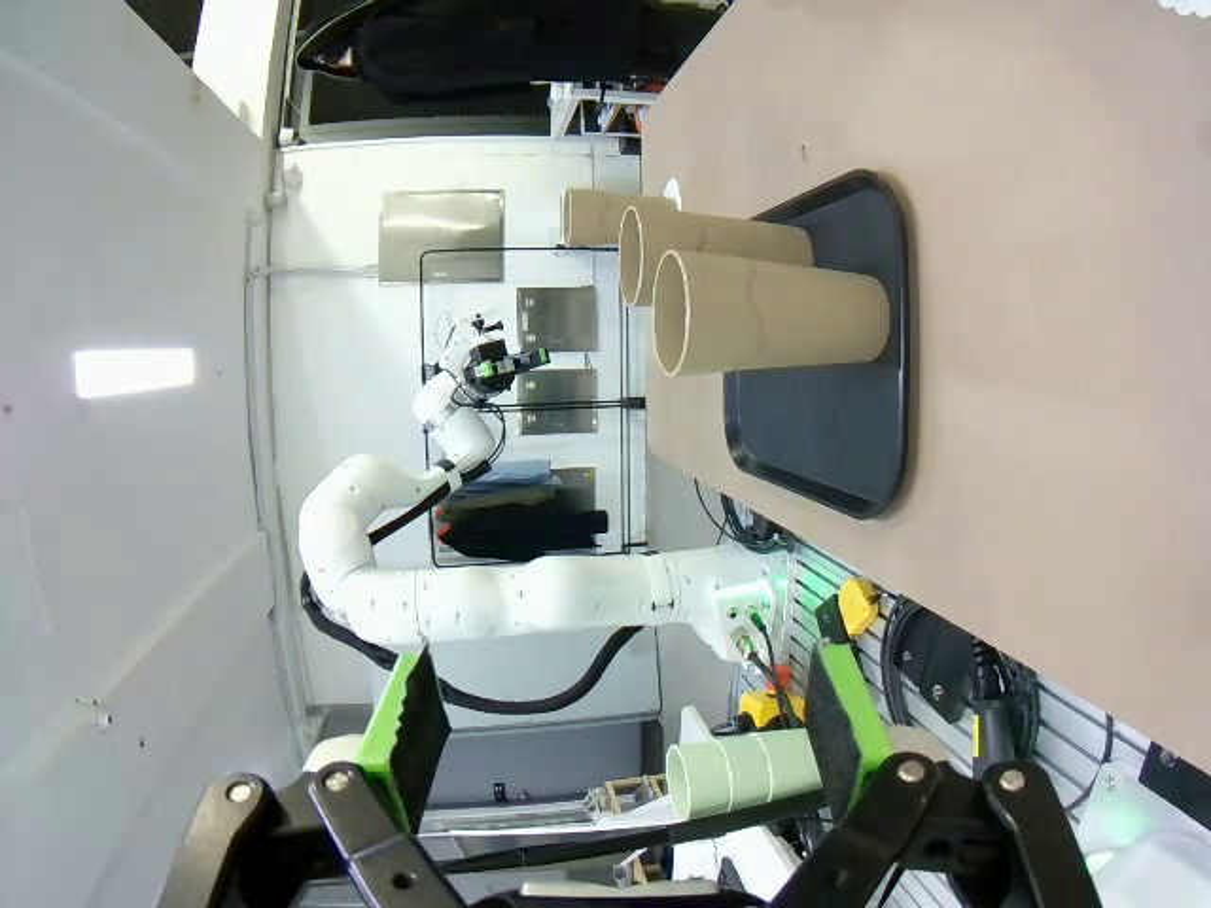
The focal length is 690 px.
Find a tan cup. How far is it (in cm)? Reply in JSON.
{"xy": [729, 313], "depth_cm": 42.4}
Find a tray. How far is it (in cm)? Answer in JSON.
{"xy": [818, 430], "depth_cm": 57.7}
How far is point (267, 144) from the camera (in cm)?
370.1
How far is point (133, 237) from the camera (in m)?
2.223
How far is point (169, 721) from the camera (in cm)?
240.5
